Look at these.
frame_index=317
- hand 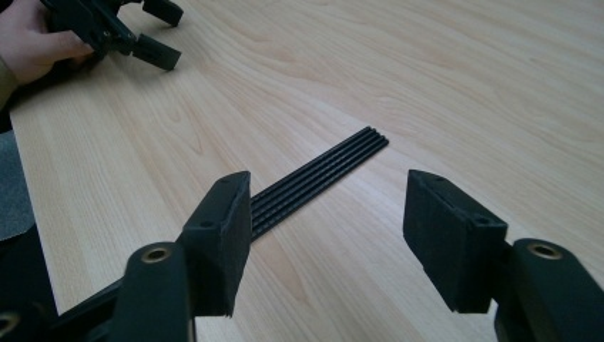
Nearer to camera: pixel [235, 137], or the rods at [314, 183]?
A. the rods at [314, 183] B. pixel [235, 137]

A.

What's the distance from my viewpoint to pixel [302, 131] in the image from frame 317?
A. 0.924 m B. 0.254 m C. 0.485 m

B.

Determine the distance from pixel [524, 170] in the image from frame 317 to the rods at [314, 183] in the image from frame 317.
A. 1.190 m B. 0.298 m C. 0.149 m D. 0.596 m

C.

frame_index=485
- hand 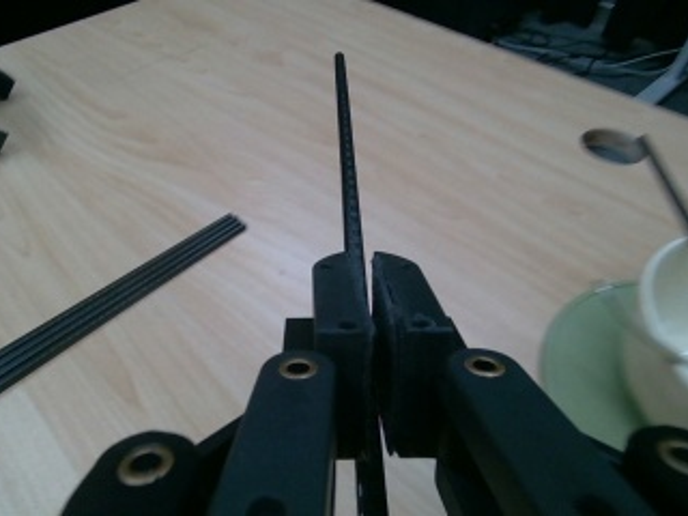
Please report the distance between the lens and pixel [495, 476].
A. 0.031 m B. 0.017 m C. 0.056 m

C.

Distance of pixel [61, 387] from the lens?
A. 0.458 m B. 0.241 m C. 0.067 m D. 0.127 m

B.

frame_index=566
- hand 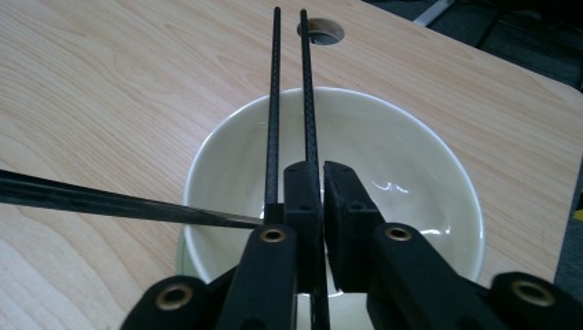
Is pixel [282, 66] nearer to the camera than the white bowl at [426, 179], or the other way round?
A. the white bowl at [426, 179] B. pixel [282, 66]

A.

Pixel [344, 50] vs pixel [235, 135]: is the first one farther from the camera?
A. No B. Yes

B.

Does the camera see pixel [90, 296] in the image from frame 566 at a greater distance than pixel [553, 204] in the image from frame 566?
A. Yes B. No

B.

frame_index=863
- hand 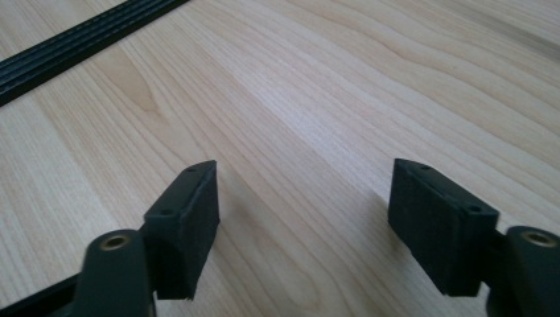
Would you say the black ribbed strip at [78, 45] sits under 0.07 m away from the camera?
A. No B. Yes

A.

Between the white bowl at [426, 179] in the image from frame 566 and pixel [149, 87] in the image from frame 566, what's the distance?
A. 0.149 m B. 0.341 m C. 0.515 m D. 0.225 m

D.

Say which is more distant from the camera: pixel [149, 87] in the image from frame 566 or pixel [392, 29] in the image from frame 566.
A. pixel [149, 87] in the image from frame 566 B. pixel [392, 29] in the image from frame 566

B.

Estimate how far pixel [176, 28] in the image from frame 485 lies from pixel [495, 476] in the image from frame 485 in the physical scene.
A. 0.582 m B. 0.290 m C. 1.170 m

A.

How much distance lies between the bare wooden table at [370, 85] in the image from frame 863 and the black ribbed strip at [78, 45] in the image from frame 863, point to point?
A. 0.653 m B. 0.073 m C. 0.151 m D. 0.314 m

C.

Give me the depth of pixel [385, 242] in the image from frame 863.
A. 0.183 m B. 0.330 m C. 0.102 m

C.

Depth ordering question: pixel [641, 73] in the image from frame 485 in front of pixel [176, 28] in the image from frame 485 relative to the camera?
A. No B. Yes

A.

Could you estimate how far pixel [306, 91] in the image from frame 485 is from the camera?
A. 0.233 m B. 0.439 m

B.

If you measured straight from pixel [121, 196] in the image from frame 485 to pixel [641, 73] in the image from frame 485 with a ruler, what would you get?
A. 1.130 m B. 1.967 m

B.

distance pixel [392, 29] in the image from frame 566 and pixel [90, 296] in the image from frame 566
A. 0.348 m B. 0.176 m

A.

